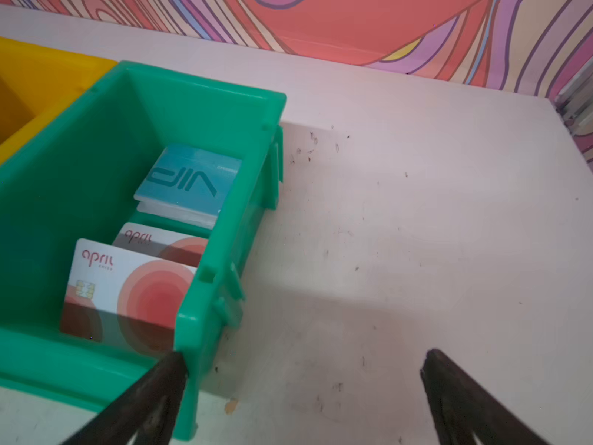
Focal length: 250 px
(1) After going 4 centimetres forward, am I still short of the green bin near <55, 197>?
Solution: Yes
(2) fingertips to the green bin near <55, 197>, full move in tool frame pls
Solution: Measured from the fingertips in the tool frame, the green bin near <55, 197> lies 14.0 centimetres to the left, 3.6 centimetres up and 7.1 centimetres forward.
